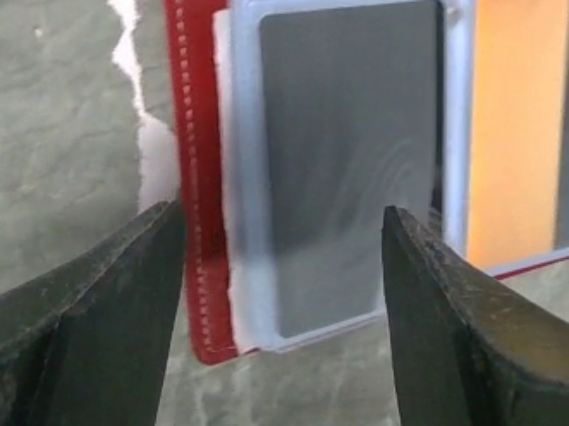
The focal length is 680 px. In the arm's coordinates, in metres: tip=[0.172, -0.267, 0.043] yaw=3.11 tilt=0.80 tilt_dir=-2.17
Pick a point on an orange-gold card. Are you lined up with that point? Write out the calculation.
Orange-gold card: at (525, 119)
Where the gripper would land if lowered vertically: (269, 197)
Error right in the image ≈ 0.083 m
Error up in the image ≈ 0.013 m
Image right, in the arm's axes = (cos(yaw), sin(yaw)) = (cos(3.11), sin(3.11)) = (-1.000, 0.032)
Image up, in the arm's axes = (-sin(yaw), cos(yaw)) = (-0.032, -1.000)
Move = error right · image right + error up · image up = 0.083 · (-1.000, 0.032) + 0.013 · (-0.032, -1.000) = (-0.083, -0.010) m
New position = tip + move = (0.172, -0.267) + (-0.083, -0.010) = (0.089, -0.277) m
Length of the move = √((-0.083)² + (-0.010)²) = 0.084 m
Lined up (within 0.02 m)? 0.084 ≥ 0.02, so no
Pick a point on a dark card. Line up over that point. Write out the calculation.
Dark card: at (348, 155)
Where the gripper would land if lowered vertically: (269, 197)
Error right in the image ≈ 0.022 m
Error up in the image ≈ 0.009 m
Image right, in the arm's axes = (cos(yaw), sin(yaw)) = (cos(3.11), sin(3.11)) = (-1.000, 0.032)
Image up, in the arm's axes = (-sin(yaw), cos(yaw)) = (-0.032, -1.000)
Move = error right · image right + error up · image up = 0.022 · (-1.000, 0.032) + 0.009 · (-0.032, -1.000) = (-0.022, -0.008) m
New position = tip + move = (0.172, -0.267) + (-0.022, -0.008) = (0.150, -0.275) m
Length of the move = √((-0.022)² + (-0.008)²) = 0.023 m
Lined up before the move (within 0.02 m)? 0.023 ≥ 0.02, so no
